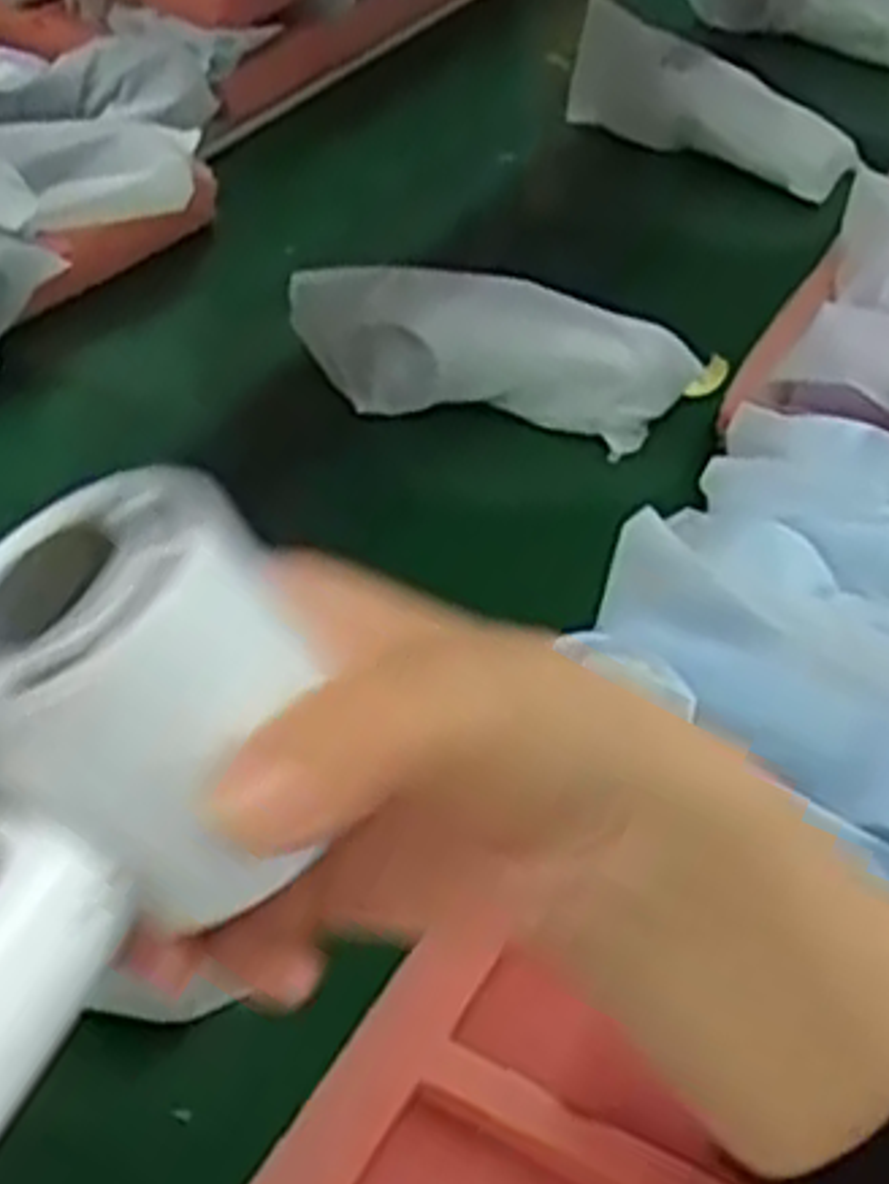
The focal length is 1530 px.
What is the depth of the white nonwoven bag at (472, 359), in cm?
74.5
